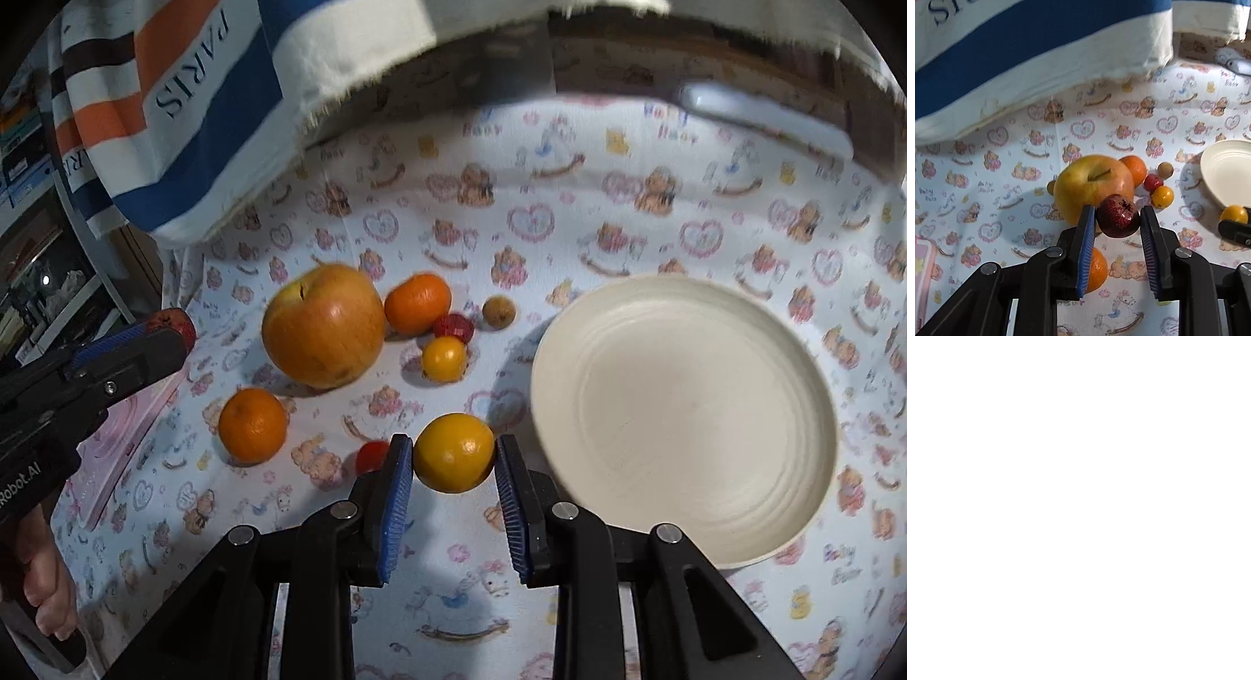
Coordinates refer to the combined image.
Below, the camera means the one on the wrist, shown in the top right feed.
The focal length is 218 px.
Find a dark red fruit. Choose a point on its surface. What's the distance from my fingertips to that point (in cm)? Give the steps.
Where the fingertips would meet: at (1115, 211), depth ≈ 13.1 cm
Dark red fruit: at (1118, 215), depth ≈ 11.3 cm
Forward = object depth - fingertip depth = 11.3 - 13.1 = -1.8 cm
Right of the fingertips ≈ 0.2 cm
Down from the fingertips ≈ -0.2 cm
Straight-line distance = sqrt(forward^2 + right^2 + down^2) = sqrt((-1.8)^2 + 0.2^2 + (-0.2)^2) = 1.8 cm
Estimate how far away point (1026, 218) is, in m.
0.25
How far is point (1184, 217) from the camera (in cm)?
25.7
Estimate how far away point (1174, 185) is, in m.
0.30
